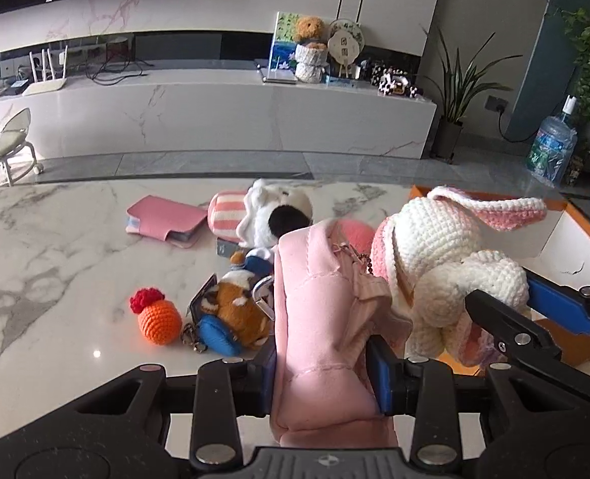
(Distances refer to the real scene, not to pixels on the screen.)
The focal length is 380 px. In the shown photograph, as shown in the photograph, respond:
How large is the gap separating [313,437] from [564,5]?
2.586m

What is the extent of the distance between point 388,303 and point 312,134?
1.526 m

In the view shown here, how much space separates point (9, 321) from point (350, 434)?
39.0 centimetres

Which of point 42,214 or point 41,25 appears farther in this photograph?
point 41,25

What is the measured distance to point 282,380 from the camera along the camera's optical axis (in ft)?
0.370

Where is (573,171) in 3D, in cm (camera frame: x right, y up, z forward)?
(176.8, 46.5, 190.9)

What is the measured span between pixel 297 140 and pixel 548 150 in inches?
59.20

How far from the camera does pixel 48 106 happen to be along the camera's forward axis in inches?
48.52

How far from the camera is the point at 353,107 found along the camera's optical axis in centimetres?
154.0

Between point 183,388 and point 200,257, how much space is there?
1.161 feet

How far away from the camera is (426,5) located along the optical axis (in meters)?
1.499

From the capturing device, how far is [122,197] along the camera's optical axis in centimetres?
51.4

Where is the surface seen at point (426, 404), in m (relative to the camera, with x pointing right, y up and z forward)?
(0.029, -0.037, 0.074)

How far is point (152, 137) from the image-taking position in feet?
4.744

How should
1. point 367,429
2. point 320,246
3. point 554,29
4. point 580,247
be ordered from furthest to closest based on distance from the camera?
1. point 554,29
2. point 580,247
3. point 320,246
4. point 367,429

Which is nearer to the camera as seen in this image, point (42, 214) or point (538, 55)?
point (42, 214)

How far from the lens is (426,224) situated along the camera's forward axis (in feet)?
0.673

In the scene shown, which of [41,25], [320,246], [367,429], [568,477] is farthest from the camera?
[41,25]

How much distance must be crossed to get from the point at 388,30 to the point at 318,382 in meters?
1.848

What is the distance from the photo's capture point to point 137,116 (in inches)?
54.09

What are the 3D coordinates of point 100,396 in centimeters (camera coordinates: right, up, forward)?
(-4.9, -3.8, 7.9)

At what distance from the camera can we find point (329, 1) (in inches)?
56.86

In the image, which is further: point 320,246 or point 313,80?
point 313,80
